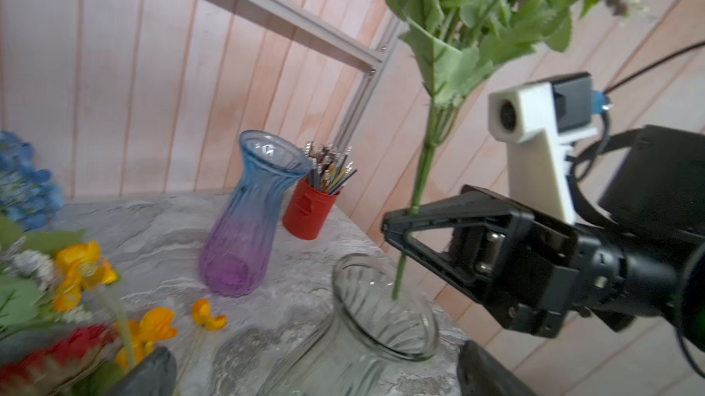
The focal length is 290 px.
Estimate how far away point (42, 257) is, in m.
0.293
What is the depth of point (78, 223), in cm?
42.8
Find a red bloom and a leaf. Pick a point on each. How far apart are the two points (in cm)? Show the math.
Red bloom: pixel (55, 366), depth ≈ 24.1 cm
Leaf: pixel (6, 300), depth ≈ 24.8 cm
Offset across the image ≈ 6.9 cm
Depth offset = 24.8 - 24.1 = 0.7 cm
Distance = √(offset across the image² + depth offset²) = √(6.9² + 0.7²) = 6.9 cm
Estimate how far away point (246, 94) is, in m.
0.608
